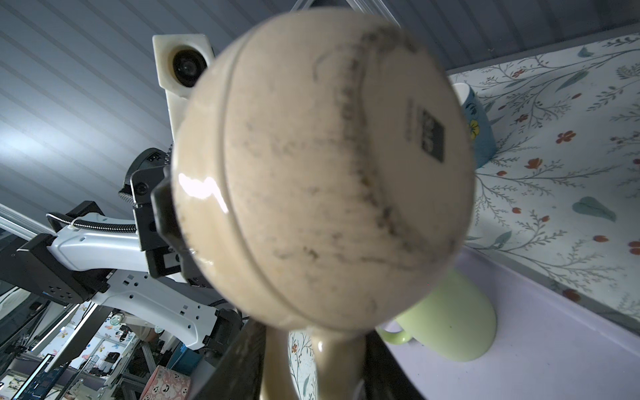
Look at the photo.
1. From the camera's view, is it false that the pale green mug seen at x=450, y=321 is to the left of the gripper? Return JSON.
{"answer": "yes"}
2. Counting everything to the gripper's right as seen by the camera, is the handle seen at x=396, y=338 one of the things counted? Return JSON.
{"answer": "yes"}
